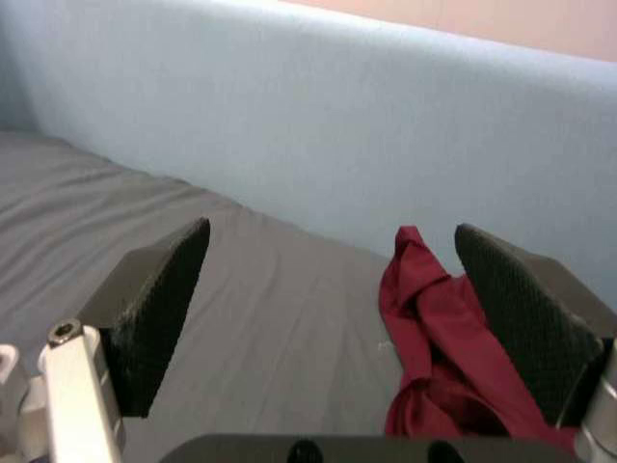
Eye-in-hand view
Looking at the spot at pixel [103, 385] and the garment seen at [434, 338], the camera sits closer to the spot at pixel [103, 385].
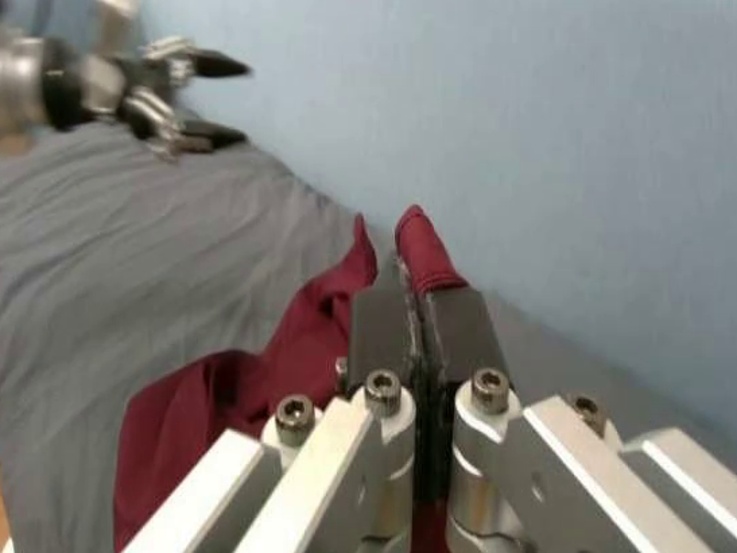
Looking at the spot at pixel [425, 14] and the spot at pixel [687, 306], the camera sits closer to the spot at pixel [687, 306].
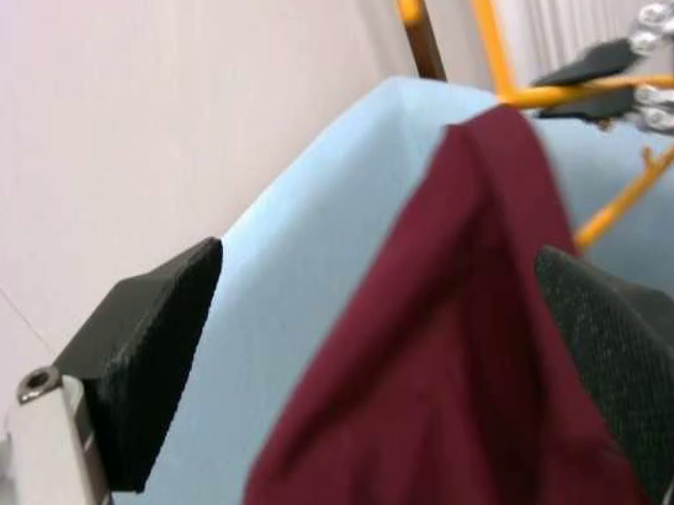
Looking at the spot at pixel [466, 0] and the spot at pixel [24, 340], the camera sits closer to the spot at pixel [24, 340].
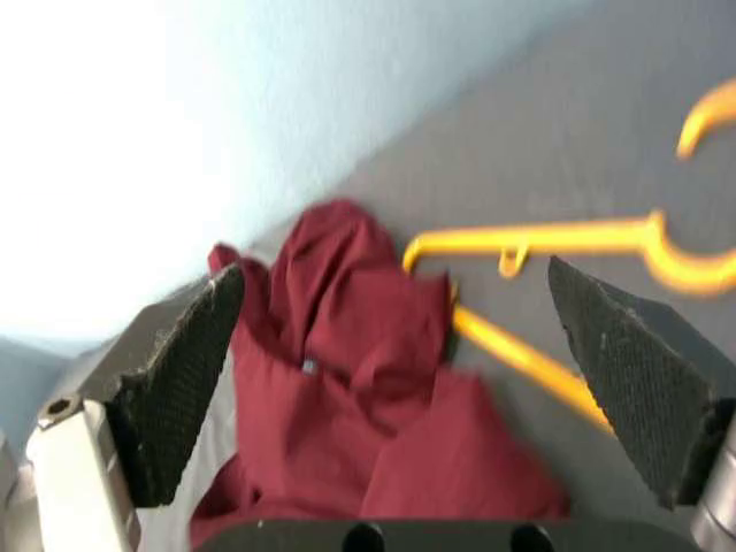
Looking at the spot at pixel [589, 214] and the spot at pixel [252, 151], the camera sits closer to the spot at pixel [589, 214].
